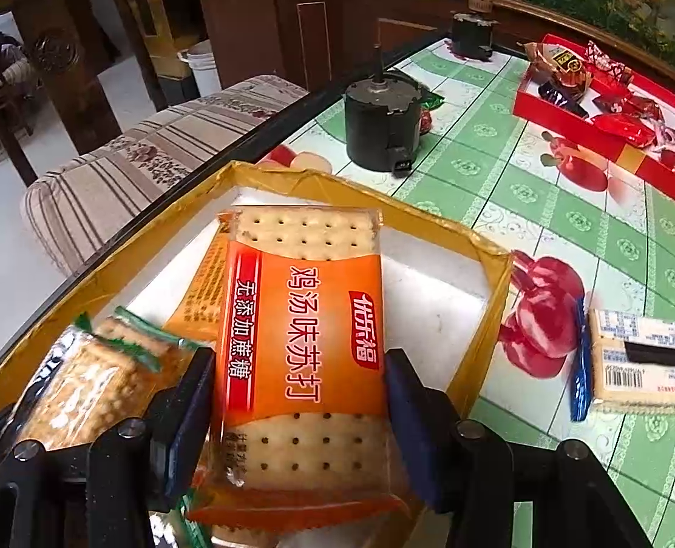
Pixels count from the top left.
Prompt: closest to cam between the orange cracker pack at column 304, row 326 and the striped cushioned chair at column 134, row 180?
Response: The orange cracker pack sits closer.

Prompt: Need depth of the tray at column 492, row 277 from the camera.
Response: Approximately 173 mm.

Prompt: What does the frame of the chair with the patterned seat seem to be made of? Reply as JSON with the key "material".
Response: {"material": "wood"}

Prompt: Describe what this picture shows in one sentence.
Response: Two dark gripper fingers are around a packet of crackers with an orange label above an open box of snacks, on a table with a green and white patterned cover.

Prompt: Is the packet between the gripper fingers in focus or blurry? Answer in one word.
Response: Focus

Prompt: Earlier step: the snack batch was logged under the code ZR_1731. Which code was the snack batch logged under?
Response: The snack batch was logged under the code ZR_1731.

